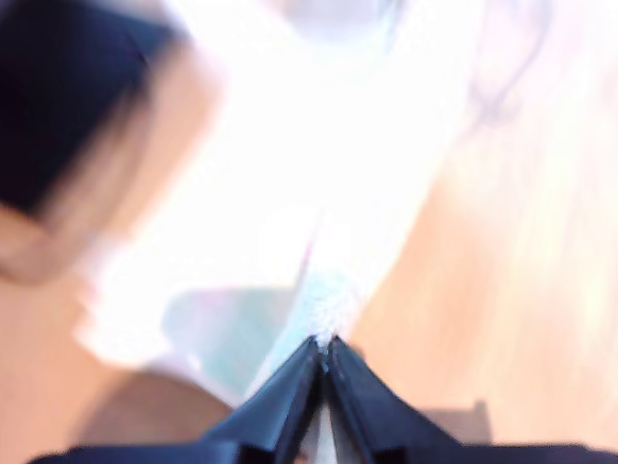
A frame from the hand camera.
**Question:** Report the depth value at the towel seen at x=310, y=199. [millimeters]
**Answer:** 278

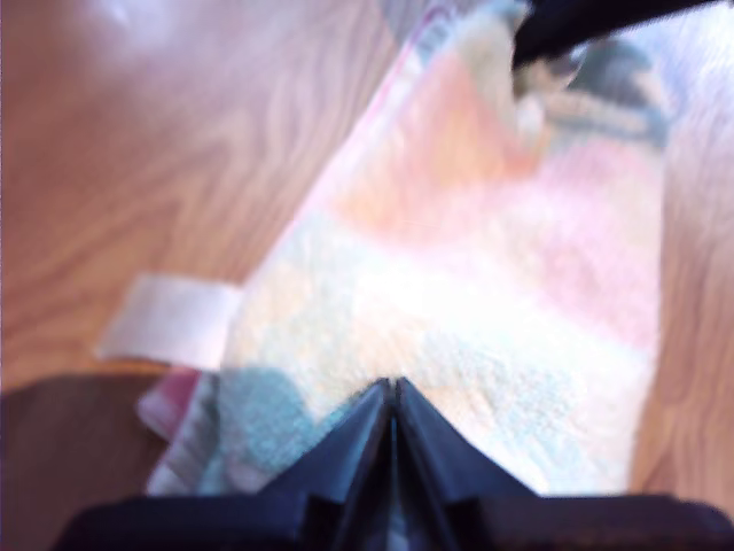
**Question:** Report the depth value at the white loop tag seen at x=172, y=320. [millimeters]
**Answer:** 161

